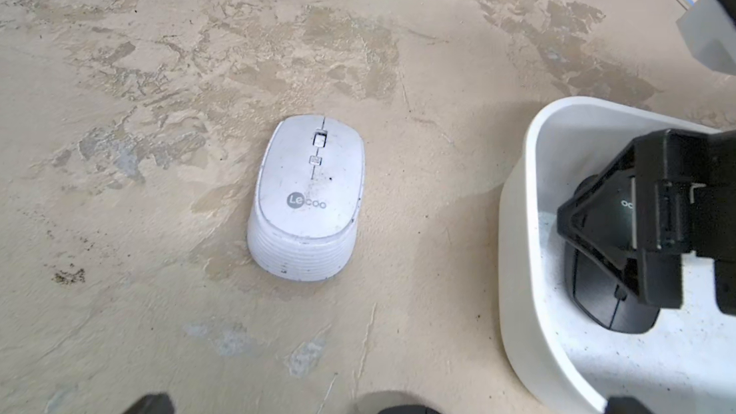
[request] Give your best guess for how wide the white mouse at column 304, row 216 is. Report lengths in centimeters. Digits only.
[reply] 5.3
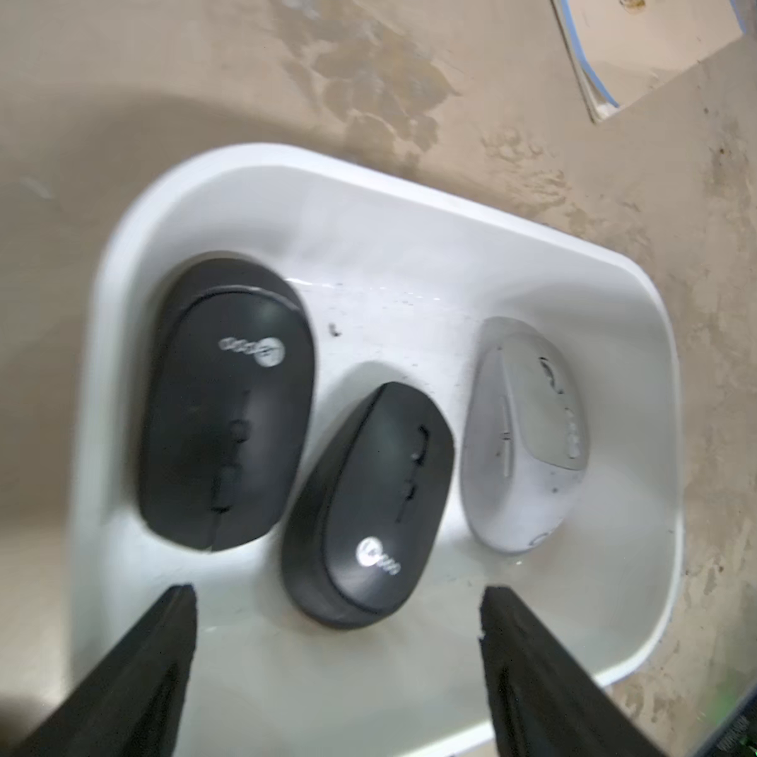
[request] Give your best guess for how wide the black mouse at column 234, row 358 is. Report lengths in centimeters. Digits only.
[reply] 5.1
